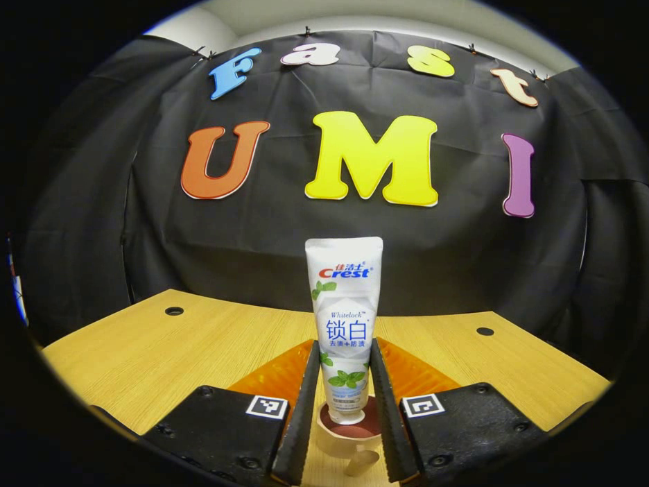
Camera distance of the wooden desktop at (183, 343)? Close to 324 mm.
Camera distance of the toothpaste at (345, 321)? Close to 100 mm.
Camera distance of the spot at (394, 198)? Close to 535 mm.
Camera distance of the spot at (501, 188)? Close to 480 mm.
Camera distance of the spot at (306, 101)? Close to 529 mm.
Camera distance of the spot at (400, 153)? Close to 519 mm.
